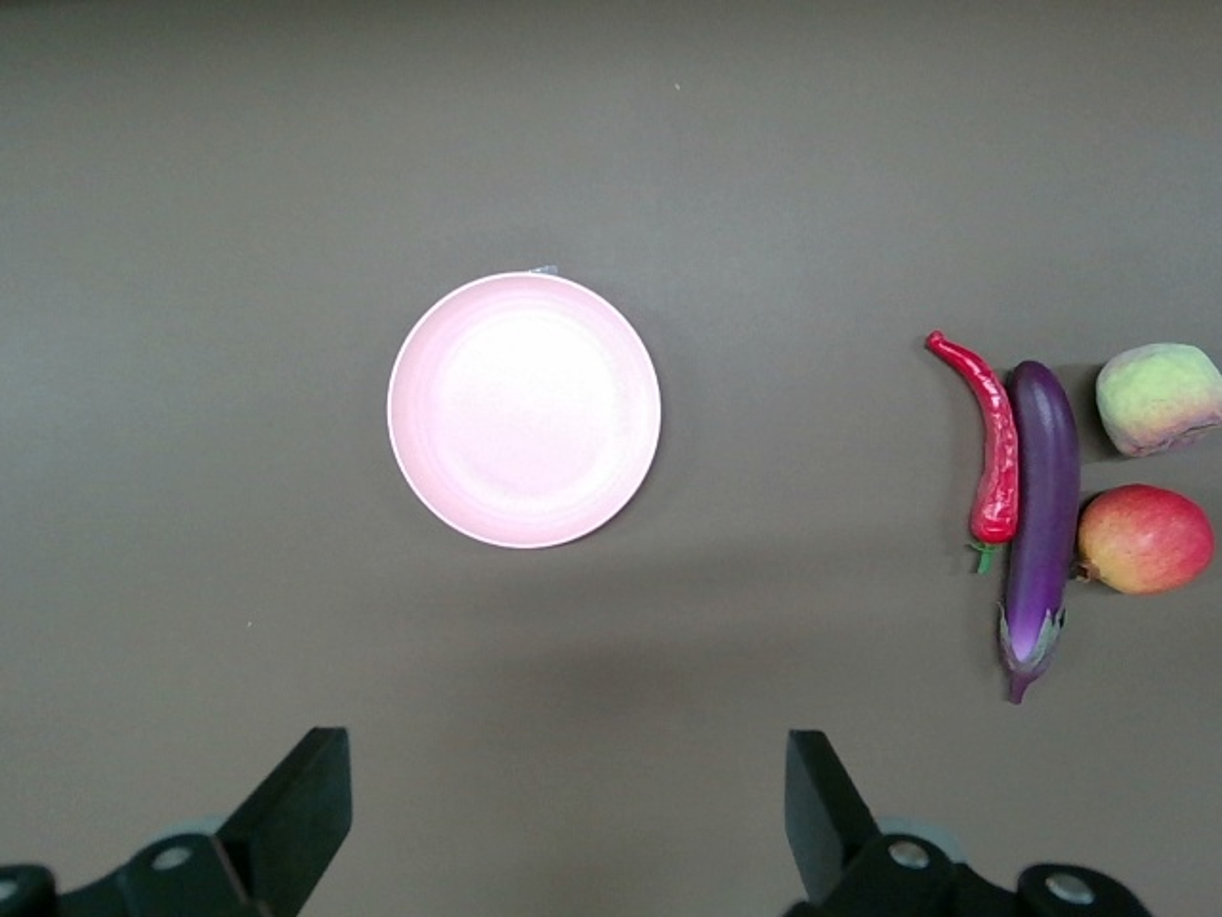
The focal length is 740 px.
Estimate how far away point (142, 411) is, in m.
0.568
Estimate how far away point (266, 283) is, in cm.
55.6
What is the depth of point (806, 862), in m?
0.132
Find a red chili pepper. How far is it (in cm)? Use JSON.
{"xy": [995, 514], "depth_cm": 52.3}
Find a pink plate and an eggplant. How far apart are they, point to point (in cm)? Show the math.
Pink plate: pixel (524, 402), depth ≈ 54.7 cm
Eggplant: pixel (1051, 457), depth ≈ 50.9 cm
Offset across the image ≈ 37.1 cm
Depth offset = 54.7 − 50.9 = 3.8 cm
Distance = √(offset across the image² + depth offset²) = √(37.1² + 3.8²) = 37.3 cm
